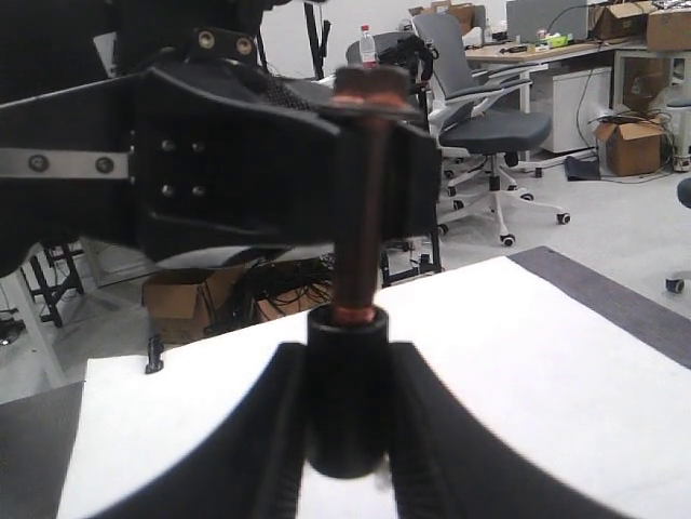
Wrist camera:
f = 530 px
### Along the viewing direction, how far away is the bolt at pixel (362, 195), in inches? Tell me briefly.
The depth of the bolt at pixel (362, 195) is 3.9 inches.

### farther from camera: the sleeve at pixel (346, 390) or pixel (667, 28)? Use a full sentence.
Of the sleeve at pixel (346, 390) and pixel (667, 28), the more remote from the camera is pixel (667, 28).

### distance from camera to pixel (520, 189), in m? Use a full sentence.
From the viewpoint of this photo, pixel (520, 189) is 2.946 meters away.

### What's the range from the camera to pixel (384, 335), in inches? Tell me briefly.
Pixel (384, 335) sits 4.2 inches from the camera.

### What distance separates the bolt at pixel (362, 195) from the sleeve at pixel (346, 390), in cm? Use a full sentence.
The sleeve at pixel (346, 390) lies at a distance from the bolt at pixel (362, 195) of about 3.9 centimeters.

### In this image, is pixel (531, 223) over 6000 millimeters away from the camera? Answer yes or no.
No.

